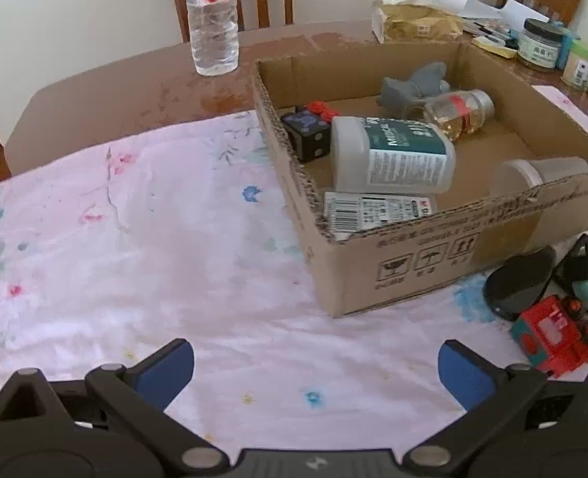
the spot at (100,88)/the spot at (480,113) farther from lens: spot at (100,88)
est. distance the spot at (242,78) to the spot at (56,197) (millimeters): 273
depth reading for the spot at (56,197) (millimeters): 329
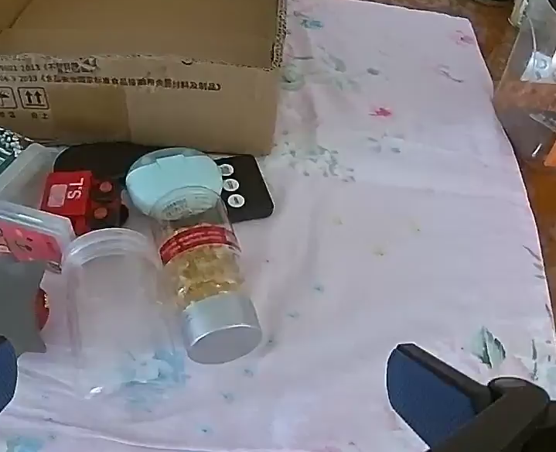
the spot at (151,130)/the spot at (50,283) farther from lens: spot at (151,130)
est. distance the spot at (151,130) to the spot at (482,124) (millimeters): 270
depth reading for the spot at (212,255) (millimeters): 294
